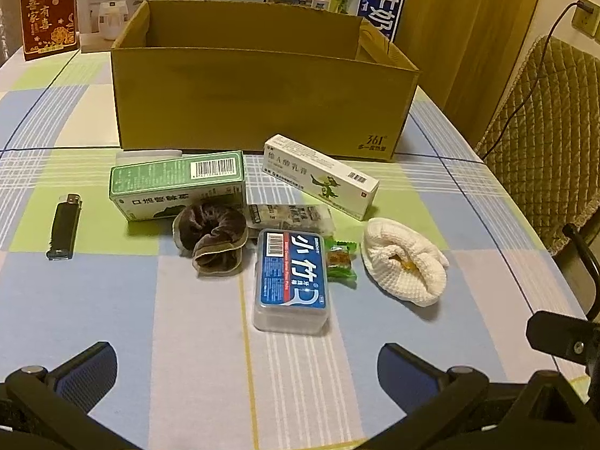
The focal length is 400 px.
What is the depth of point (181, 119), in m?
0.41
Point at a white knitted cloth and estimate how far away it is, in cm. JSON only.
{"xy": [402, 260], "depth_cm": 31.4}
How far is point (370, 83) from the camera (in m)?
0.39
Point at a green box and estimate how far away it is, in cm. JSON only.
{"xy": [158, 188], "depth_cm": 31.3}
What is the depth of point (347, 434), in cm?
24.5
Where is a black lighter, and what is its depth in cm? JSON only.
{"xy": [66, 217], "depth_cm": 35.0}
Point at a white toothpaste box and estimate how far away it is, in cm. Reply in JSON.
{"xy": [345, 188], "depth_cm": 38.3}
